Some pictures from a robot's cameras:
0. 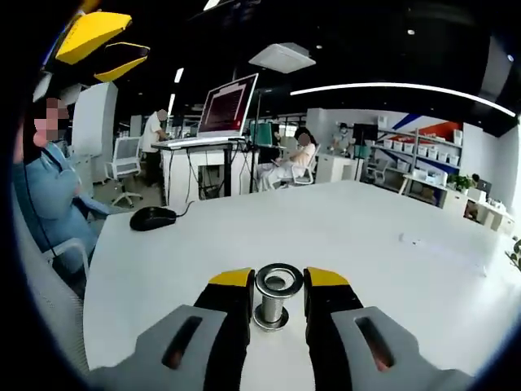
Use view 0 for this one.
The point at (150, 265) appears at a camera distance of 186 mm.
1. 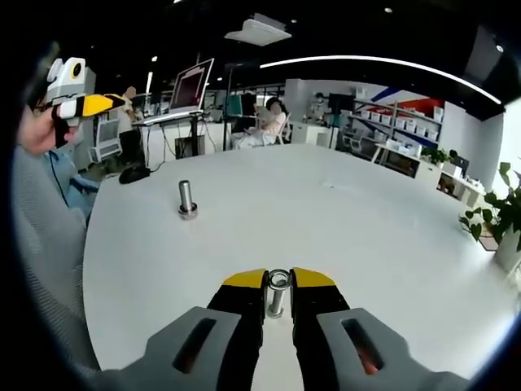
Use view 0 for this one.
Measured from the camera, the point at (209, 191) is 2584 mm away.
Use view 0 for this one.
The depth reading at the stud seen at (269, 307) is 119 mm.
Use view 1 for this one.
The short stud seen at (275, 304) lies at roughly 130 mm from the camera.
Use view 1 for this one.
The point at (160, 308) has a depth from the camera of 118 mm.
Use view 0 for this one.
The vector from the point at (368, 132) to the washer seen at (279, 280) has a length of 4240 mm.
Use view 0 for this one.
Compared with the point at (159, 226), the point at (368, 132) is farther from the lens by 3136 mm.
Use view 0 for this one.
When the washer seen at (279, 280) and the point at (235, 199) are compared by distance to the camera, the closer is the washer seen at (279, 280).
